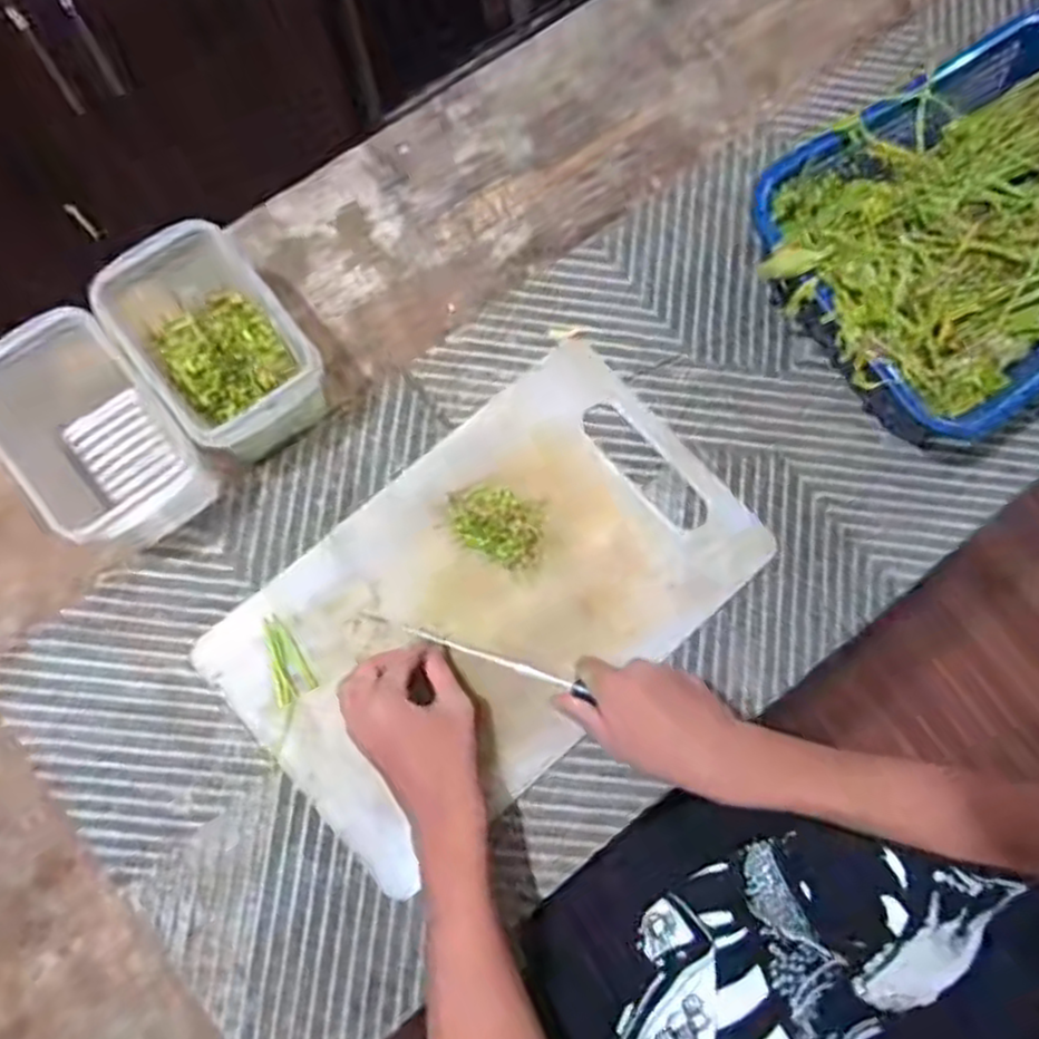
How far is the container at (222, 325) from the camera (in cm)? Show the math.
Edges: (139, 242), (291, 439)
Actual size ≈ 19.1 cm
Size in pixels = √((291 − 139)² + (439 − 242)²) = 249 px
Focal length ≈ 810 px
Distance from the camera = focal length × actual size / size in pixels = 810 × 19.1 / 249 = 62.1 cm
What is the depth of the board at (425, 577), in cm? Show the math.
Edges: (292, 783), (675, 433)
Actual size ≈ 40.4 cm
Size in pixels = √((675 − 292)² + (783 − 433)²) = 519 px
Distance from the camera = focal length × actual size / size in pixels = 810 × 40.4 / 519 = 63.1 cm
